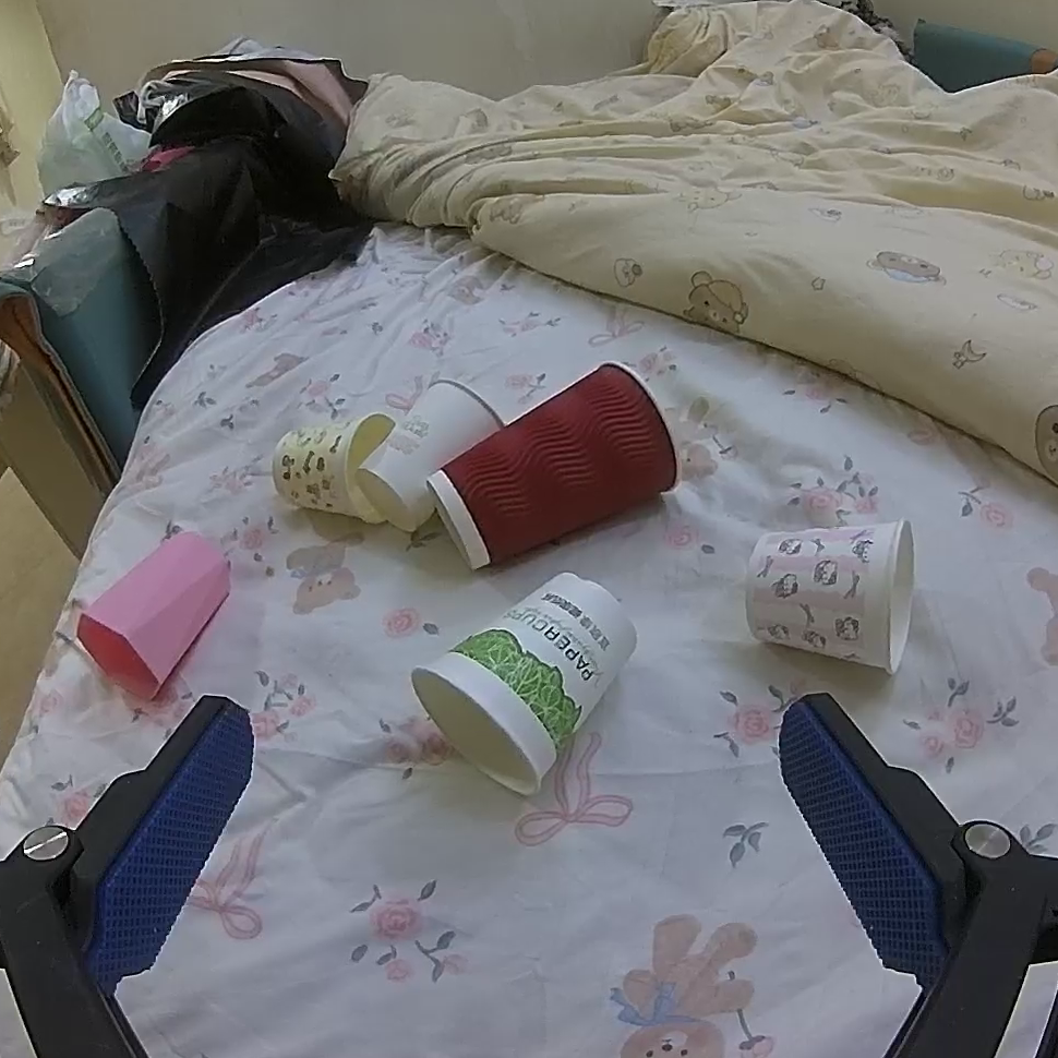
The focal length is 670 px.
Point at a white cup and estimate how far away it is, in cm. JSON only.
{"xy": [515, 686], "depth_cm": 25.3}
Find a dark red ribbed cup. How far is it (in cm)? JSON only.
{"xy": [587, 455], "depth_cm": 36.0}
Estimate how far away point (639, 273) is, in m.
0.53
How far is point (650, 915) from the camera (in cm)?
22.4
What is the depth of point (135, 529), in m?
0.45
